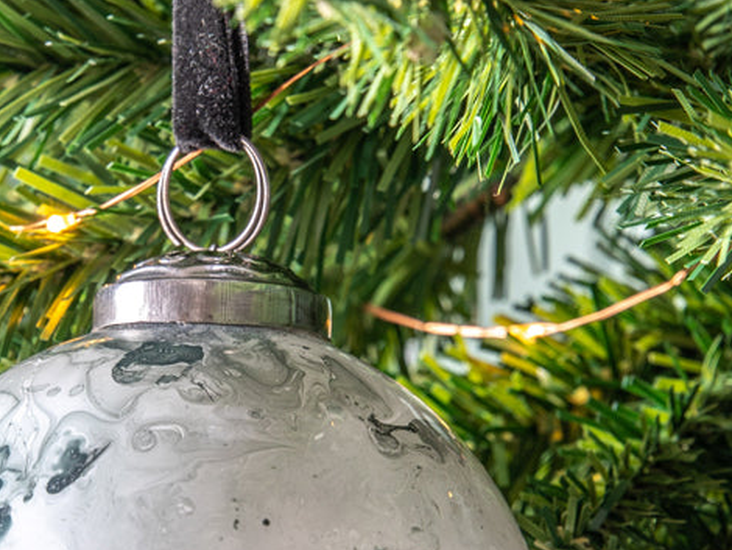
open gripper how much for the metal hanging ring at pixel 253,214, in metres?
0.016 m

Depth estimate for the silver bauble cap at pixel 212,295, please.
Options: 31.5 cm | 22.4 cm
31.5 cm

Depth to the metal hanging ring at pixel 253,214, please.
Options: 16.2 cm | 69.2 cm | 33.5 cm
33.5 cm

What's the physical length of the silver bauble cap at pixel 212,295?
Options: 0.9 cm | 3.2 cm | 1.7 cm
3.2 cm

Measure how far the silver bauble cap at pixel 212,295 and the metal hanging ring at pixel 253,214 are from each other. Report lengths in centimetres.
2.4 cm

